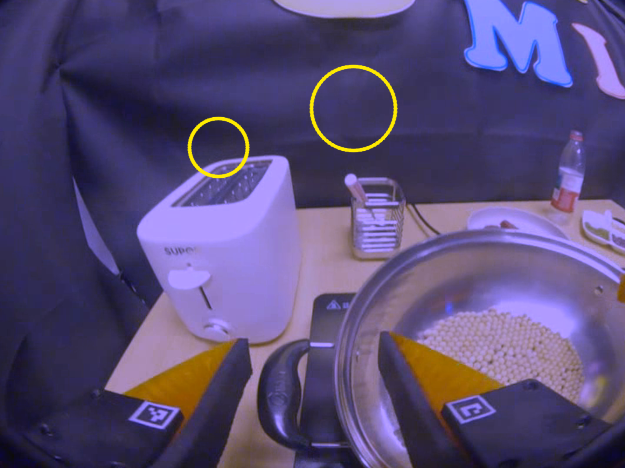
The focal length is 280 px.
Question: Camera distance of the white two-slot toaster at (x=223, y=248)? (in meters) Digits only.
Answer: 0.227

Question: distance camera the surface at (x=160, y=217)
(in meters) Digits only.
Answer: 0.243

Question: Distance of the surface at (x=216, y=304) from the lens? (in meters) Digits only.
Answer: 0.267

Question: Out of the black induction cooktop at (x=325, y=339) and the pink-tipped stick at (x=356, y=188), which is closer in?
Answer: black induction cooktop

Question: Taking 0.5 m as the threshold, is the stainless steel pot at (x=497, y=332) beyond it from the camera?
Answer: No.

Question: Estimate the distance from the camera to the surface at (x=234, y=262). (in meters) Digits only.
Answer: 0.237

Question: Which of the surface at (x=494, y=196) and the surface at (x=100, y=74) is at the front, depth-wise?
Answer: surface at (x=100, y=74)

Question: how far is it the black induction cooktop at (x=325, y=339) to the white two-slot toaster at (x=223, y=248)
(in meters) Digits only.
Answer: 0.136

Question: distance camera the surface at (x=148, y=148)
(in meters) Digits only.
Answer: 0.511

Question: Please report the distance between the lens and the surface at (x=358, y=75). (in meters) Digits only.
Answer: 0.454

